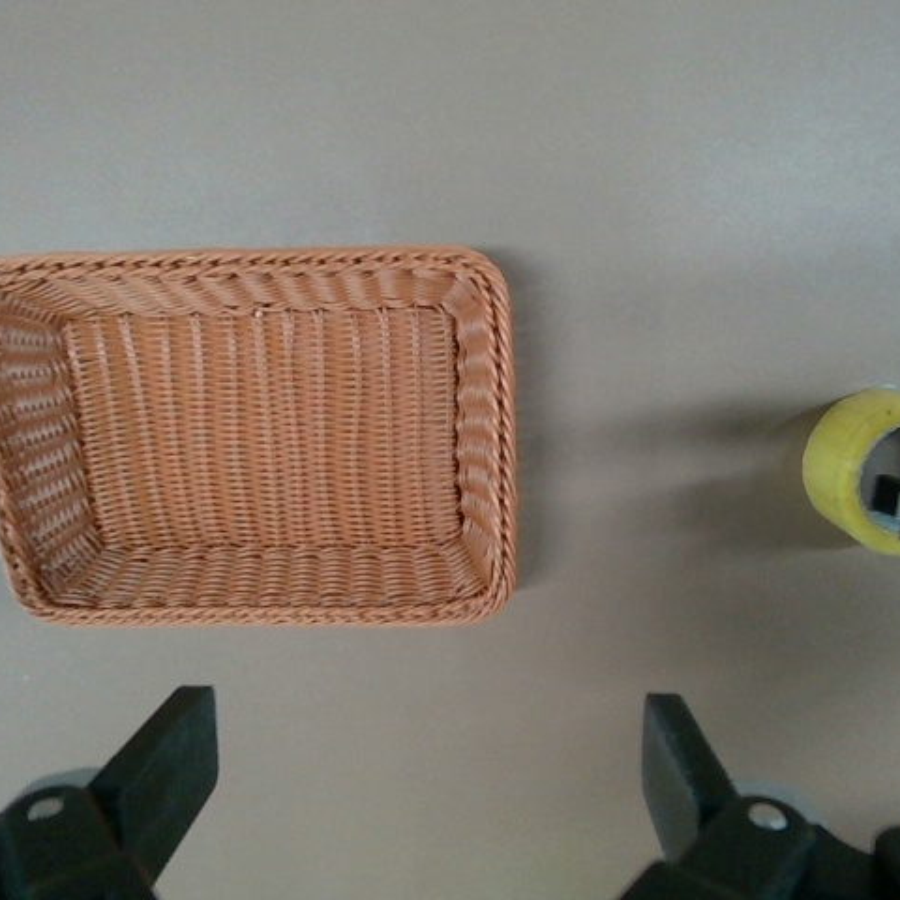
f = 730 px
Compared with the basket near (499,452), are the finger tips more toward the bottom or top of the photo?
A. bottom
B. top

A. bottom

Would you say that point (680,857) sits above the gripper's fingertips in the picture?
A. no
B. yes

A. no

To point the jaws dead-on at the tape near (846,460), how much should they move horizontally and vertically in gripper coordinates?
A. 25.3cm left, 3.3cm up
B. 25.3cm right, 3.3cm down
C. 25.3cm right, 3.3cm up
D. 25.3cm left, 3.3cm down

C. 25.3cm right, 3.3cm up

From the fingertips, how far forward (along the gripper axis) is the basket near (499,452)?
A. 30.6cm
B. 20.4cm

A. 30.6cm

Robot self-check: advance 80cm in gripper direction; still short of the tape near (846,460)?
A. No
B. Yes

A. No

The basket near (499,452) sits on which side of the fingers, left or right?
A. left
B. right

B. right

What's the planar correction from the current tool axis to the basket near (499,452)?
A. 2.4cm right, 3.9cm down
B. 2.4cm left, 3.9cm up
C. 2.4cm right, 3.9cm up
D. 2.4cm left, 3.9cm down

C. 2.4cm right, 3.9cm up

